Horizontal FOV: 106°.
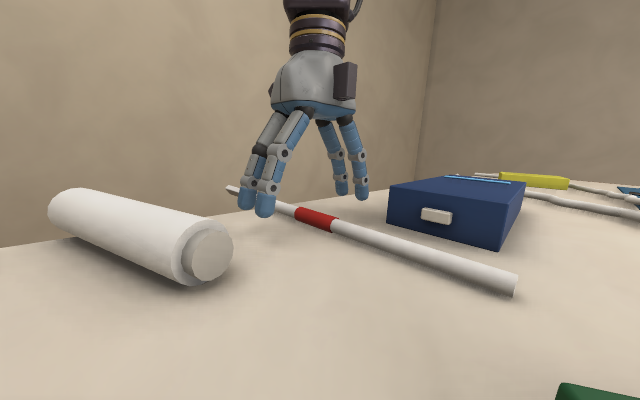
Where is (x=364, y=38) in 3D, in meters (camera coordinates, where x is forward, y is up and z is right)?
(2.057, 1.362, 0.375)

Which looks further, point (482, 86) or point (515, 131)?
point (482, 86)

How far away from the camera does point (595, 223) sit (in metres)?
0.361

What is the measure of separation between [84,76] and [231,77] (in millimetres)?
635

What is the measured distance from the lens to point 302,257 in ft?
0.681

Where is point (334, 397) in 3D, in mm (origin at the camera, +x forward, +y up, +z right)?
(93, -75, 6)

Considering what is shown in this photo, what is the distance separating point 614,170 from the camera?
6.304ft

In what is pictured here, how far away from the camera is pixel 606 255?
0.242 metres

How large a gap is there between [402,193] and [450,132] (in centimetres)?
292.4

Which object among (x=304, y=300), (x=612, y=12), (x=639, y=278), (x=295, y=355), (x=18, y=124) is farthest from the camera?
(x=612, y=12)

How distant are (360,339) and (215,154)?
57.96 inches

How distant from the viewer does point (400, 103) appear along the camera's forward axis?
2605 mm

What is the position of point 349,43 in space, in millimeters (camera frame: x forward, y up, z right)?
(1953, 1253, 236)

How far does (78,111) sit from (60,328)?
1.318 meters

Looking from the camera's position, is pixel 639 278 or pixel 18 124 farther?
pixel 18 124

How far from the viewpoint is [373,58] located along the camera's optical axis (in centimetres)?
218.0

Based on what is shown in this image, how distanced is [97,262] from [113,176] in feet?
4.045

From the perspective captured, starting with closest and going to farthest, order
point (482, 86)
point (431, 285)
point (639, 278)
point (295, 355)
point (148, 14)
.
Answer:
point (295, 355)
point (431, 285)
point (639, 278)
point (148, 14)
point (482, 86)

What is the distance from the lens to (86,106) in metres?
1.022

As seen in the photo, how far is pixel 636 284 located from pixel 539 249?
0.218 ft

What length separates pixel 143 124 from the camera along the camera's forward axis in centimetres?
116.2

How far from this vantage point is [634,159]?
6.052 ft

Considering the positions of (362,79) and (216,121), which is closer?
(216,121)
